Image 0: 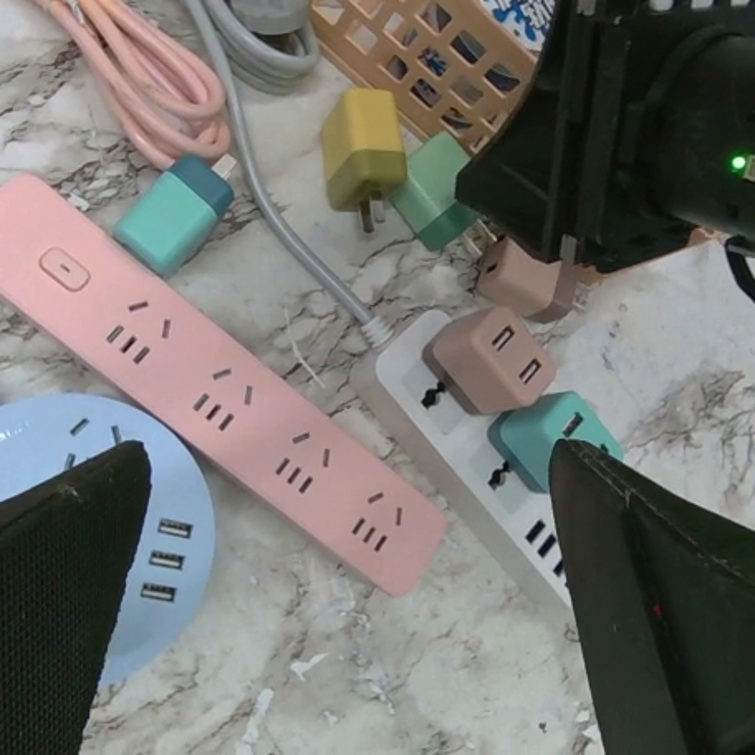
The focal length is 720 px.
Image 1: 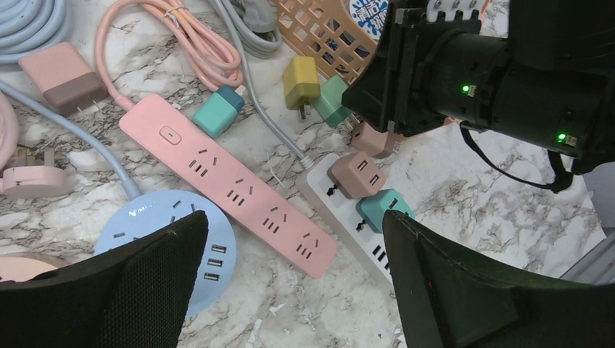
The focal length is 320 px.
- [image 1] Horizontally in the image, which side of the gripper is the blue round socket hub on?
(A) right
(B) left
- B
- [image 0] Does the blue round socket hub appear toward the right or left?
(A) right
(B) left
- B
